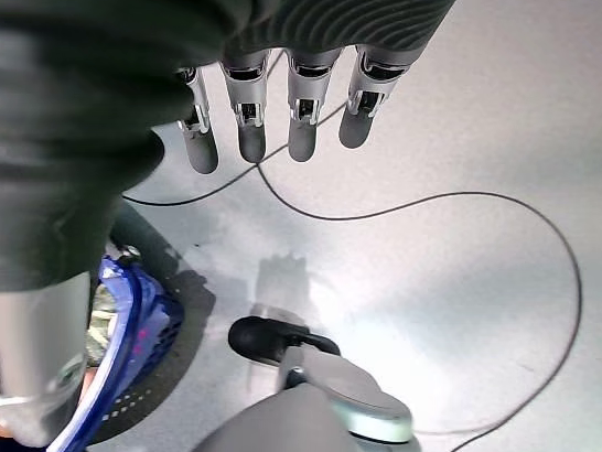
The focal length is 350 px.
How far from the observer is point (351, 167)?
68.5 centimetres

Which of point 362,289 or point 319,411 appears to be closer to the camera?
point 319,411

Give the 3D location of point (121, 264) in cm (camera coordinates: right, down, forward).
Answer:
(-16.0, 3.4, 29.8)

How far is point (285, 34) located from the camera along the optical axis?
0.078m

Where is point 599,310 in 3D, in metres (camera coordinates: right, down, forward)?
(0.481, 0.137, 0.606)

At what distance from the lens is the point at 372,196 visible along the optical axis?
26.39 inches

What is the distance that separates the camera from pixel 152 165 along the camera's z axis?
6.4 cm

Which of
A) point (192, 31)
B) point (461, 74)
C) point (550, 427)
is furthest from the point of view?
point (461, 74)

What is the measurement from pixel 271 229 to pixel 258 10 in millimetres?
602

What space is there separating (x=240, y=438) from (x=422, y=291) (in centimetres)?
50.7

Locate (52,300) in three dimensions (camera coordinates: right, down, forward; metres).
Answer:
(-0.046, 0.014, 0.061)

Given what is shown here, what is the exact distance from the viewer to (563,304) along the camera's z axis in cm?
61.1

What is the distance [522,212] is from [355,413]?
0.554m

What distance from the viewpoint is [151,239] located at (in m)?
0.659

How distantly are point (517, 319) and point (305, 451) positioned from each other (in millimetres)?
556

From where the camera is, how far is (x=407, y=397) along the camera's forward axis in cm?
59.1

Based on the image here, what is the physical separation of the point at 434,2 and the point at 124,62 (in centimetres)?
6.8

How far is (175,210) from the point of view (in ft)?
2.207

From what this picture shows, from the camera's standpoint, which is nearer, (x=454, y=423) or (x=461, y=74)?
(x=454, y=423)

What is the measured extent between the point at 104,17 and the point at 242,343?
58.5 cm

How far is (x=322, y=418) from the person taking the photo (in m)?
0.224

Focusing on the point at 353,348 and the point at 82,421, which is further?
the point at 353,348

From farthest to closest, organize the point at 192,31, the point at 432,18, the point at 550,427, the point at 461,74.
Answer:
the point at 461,74, the point at 550,427, the point at 432,18, the point at 192,31
